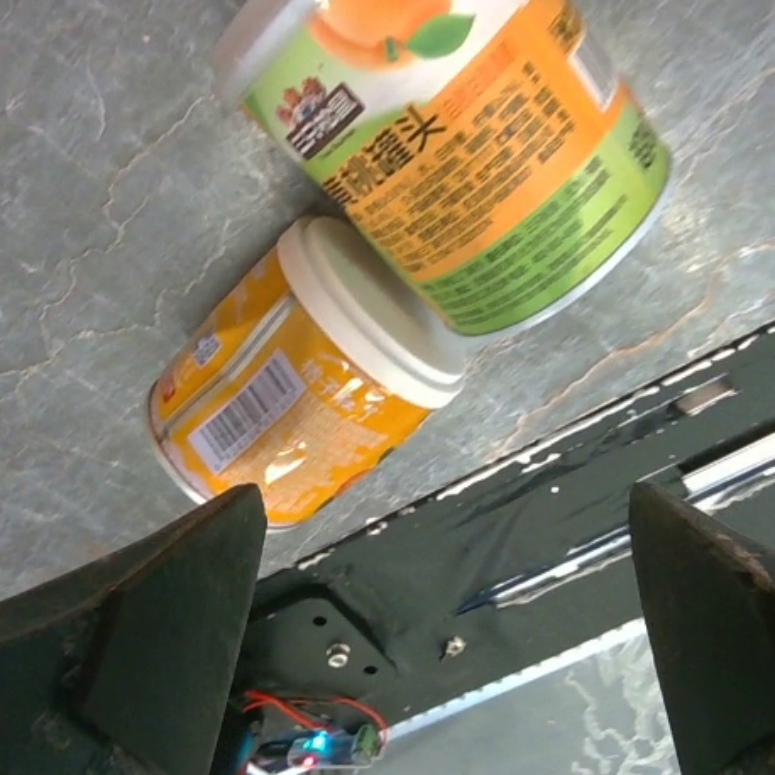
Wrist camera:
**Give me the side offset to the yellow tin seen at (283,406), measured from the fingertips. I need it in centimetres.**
Left by 4.2 centimetres

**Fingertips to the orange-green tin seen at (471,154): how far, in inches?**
2.8 inches

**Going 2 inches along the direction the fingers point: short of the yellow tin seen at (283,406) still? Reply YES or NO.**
NO

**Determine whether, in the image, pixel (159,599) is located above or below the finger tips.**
Below

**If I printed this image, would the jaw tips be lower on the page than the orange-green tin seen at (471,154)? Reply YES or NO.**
YES

